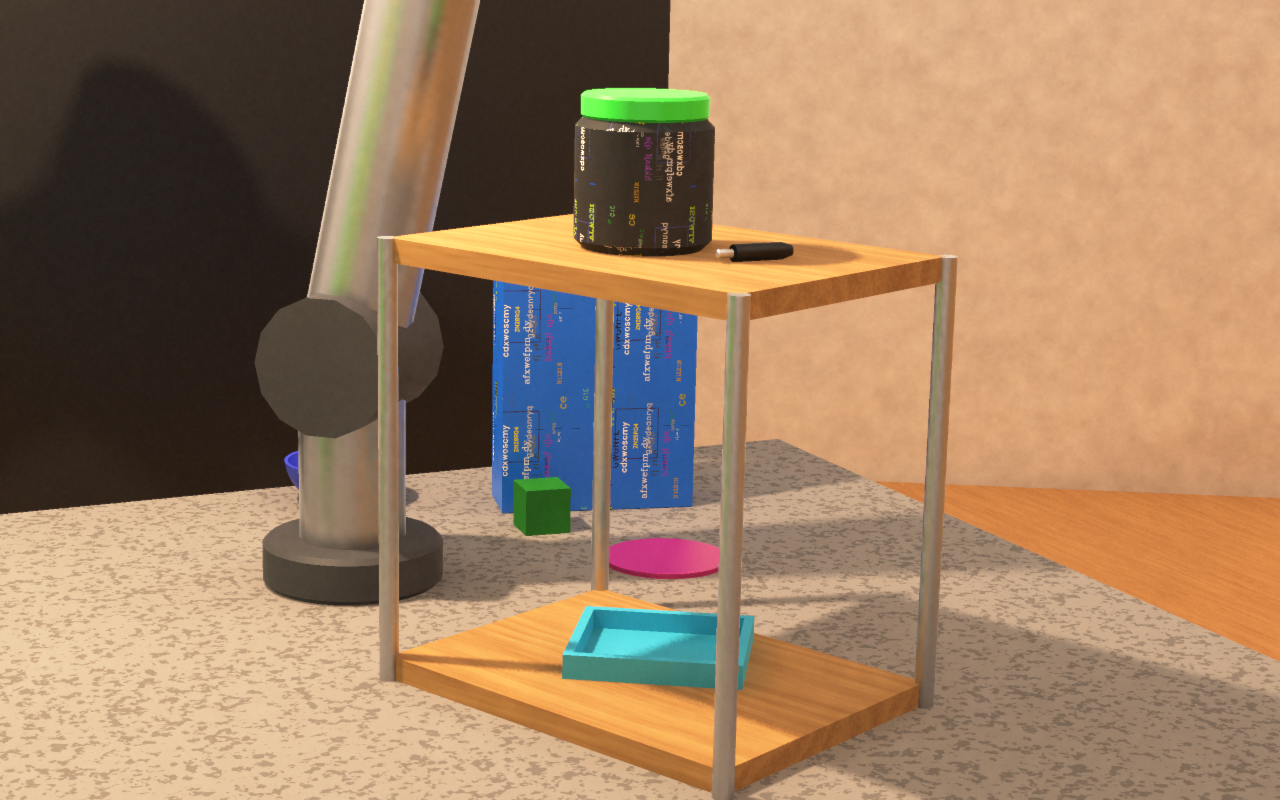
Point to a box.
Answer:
[562, 398]

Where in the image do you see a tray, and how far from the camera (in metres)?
[650,647], 1.428 metres

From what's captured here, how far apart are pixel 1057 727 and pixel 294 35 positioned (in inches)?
43.57

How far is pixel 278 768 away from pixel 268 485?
0.937 metres

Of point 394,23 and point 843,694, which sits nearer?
point 843,694

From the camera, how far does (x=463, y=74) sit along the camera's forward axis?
1.527m

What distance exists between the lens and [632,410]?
1.816 meters

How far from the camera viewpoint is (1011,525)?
479.6 centimetres

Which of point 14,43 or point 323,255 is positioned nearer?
point 323,255

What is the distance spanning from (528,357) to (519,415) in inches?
1.97

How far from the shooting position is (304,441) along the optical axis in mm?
1576

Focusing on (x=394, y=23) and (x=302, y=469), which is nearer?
(x=394, y=23)

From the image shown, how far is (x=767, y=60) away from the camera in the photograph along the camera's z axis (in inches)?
195.29

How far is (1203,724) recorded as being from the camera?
1363 mm

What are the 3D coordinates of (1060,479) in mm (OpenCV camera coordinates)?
(1008, 191, 5116)

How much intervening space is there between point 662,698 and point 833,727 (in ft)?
0.363

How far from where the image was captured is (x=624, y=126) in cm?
127.6

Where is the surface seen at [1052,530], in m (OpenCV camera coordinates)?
(0.920, 0.291, 4.763)

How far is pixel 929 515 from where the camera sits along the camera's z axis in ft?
4.438
